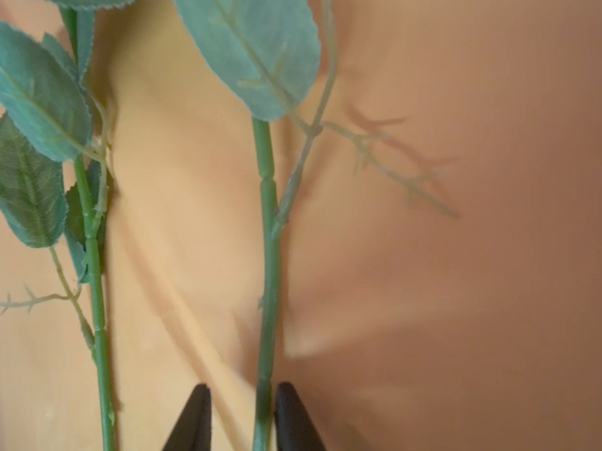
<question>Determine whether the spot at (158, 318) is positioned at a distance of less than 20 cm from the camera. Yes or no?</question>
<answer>yes</answer>
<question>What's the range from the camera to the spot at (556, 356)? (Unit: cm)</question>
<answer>7.6 cm</answer>
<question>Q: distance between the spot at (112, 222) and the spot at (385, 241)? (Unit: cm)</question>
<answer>10.9 cm</answer>
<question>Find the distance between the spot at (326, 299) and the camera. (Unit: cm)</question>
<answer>9.4 cm</answer>
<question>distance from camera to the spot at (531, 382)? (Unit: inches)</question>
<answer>3.1 in</answer>
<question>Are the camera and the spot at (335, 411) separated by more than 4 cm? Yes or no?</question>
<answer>yes</answer>
